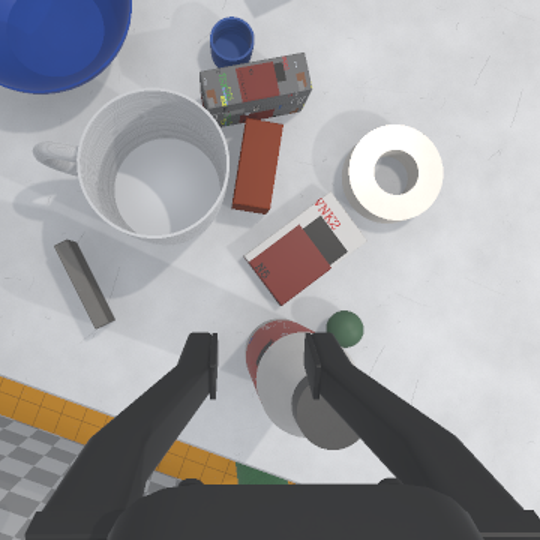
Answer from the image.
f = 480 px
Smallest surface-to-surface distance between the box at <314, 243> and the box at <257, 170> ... 1.4 cm
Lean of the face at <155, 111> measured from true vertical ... 1°
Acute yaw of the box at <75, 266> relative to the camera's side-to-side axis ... 63°
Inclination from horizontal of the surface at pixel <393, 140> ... 0°
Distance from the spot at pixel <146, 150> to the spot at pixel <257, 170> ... 8.4 cm
